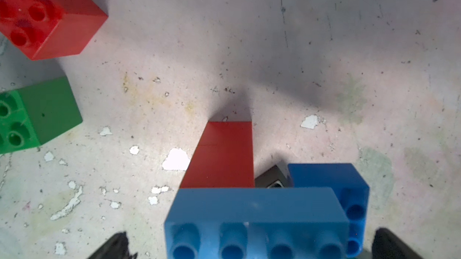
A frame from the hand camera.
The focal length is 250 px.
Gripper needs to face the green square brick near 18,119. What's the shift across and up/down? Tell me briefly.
Translate 129 mm to the left and 15 mm up.
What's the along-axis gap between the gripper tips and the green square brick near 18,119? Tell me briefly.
Around 57 mm to go.
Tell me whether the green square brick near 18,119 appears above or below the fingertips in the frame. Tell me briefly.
In the frame, the green square brick near 18,119 is above the fingertips.
